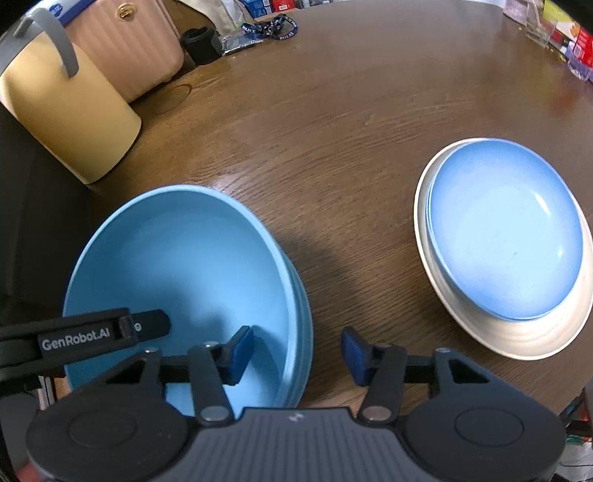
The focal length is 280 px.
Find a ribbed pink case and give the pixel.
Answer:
[136, 49]

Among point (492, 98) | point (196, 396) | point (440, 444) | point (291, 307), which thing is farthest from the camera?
point (492, 98)

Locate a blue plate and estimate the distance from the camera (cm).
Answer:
(507, 230), 17.3 cm

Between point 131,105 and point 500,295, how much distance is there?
0.615 m

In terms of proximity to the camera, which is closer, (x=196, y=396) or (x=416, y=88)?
(x=196, y=396)

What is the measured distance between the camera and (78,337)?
8.4cm

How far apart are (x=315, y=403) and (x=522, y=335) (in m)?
0.162

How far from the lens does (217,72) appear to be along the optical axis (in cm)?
35.7

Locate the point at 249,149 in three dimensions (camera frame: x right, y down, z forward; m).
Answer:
(-0.050, -0.126, 0.276)

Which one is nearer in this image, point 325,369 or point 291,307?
point 291,307

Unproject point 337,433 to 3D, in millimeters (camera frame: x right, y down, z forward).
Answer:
(9, 35, 50)

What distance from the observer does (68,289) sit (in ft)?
0.422

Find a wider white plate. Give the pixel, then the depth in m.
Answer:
(492, 333), 0.151 m

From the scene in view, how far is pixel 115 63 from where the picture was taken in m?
0.288

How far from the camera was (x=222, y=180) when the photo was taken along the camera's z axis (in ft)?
0.879

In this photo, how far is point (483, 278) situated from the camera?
0.170m

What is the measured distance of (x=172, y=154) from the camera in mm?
302

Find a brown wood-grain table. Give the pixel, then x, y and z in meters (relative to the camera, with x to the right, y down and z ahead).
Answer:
(334,122), at (0.041, -0.155, 0.266)

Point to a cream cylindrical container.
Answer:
(74, 122)

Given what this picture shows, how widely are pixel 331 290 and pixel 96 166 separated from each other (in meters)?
0.370

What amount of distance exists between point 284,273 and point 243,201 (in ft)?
0.573

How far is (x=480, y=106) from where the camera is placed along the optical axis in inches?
9.52
